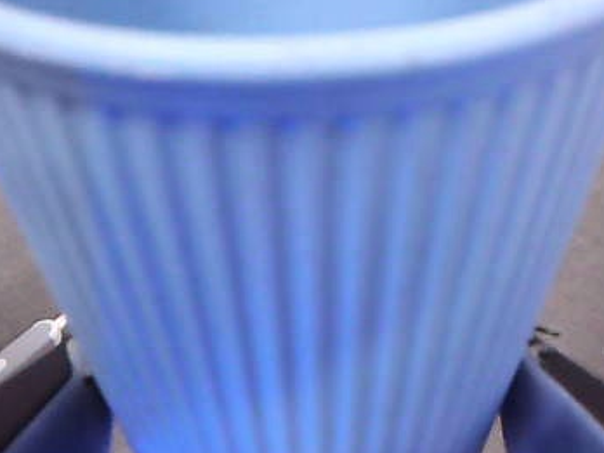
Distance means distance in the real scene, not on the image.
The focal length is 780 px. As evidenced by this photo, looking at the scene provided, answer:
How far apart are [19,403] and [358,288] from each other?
54mm

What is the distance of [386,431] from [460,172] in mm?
37

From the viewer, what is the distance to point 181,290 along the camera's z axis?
0.07m

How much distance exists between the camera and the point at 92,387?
0.359ft

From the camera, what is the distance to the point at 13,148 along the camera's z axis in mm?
63

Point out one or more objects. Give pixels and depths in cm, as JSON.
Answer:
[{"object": "ribbed blue cup", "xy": [297, 212], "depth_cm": 6.0}]

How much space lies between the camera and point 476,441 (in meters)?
0.10

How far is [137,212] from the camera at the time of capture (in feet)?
0.20

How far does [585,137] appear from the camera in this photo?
0.07 meters

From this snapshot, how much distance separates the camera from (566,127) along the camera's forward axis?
62 millimetres

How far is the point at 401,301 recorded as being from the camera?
7.0cm

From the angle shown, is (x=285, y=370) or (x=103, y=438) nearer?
(x=285, y=370)

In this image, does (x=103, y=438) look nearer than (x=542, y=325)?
Yes

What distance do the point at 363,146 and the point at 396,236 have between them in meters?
0.01

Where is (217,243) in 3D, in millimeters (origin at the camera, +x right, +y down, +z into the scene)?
(-7, 1, 63)

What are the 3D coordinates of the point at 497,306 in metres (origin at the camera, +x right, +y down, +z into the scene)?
(0.019, 0.008, 0.077)

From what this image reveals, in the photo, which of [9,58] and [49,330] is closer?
[9,58]

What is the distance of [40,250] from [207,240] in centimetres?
2.2
